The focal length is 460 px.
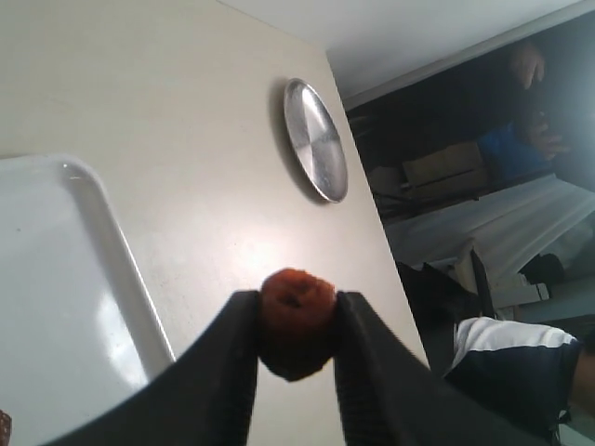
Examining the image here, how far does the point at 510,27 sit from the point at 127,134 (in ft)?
3.914

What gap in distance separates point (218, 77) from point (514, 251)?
1.702 m

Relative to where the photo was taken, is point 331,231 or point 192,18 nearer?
point 192,18

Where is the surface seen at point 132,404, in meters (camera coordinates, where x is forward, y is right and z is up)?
(0.068, -0.024, -0.030)

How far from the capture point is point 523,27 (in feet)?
3.985

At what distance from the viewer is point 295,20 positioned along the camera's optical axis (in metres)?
0.738

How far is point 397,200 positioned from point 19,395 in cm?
215.6

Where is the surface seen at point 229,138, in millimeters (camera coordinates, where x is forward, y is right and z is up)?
(502, -74, 69)

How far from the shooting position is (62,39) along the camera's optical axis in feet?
1.126

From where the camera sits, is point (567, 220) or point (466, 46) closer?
point (466, 46)

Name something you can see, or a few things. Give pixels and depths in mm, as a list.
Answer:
- dish (317, 140): 720 mm

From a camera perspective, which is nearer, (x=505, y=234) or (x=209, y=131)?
(x=209, y=131)

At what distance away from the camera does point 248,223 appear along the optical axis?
485 mm

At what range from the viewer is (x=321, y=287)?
118 millimetres

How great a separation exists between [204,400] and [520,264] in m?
2.029

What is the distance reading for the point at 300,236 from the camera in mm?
582

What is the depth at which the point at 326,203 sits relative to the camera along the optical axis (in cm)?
68.9

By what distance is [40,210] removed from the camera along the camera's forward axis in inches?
11.19
